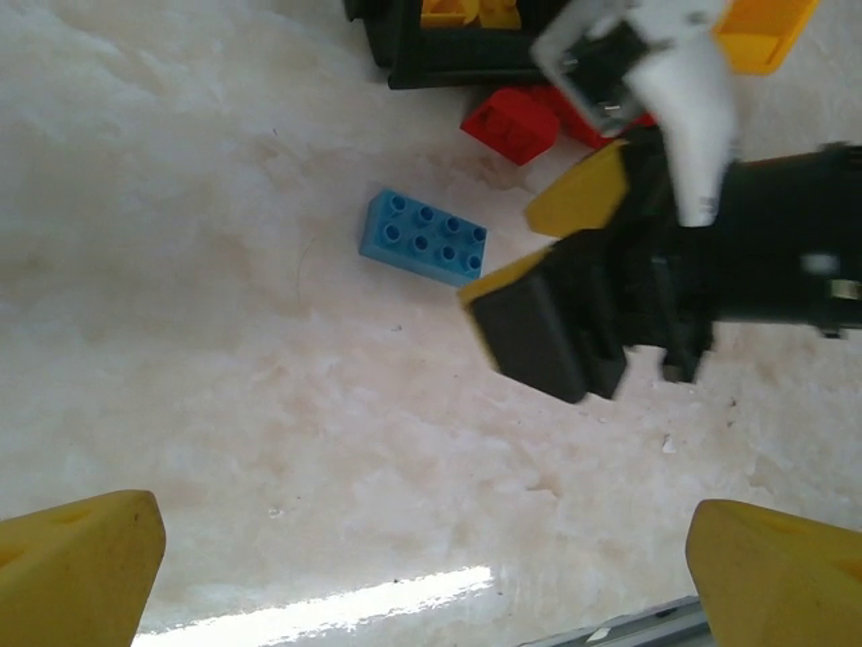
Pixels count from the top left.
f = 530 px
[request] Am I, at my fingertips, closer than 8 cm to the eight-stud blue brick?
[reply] nope
